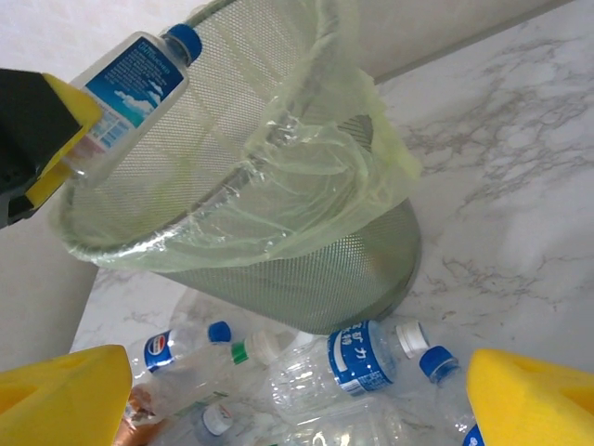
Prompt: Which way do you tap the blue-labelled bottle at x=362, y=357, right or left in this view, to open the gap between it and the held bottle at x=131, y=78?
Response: right

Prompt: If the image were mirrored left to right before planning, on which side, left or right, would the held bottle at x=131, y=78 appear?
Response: right

